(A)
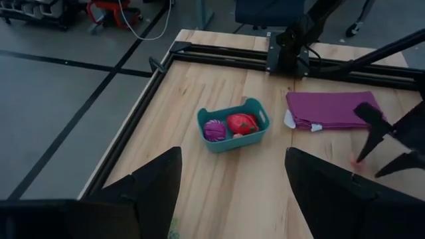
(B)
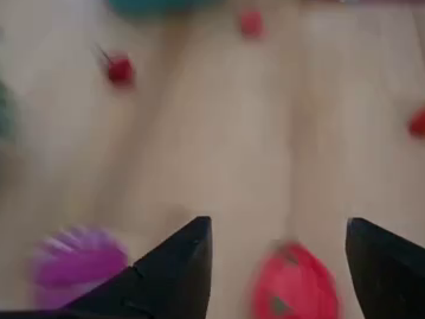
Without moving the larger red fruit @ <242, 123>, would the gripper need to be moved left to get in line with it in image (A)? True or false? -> false
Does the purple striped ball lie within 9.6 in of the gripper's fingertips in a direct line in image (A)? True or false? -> false
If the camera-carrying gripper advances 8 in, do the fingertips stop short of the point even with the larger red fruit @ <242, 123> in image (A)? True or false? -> true
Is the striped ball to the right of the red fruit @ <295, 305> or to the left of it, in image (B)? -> left
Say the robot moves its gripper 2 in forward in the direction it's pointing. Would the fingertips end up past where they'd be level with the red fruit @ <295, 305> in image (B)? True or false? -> false
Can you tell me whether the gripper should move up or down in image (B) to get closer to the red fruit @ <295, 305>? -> down
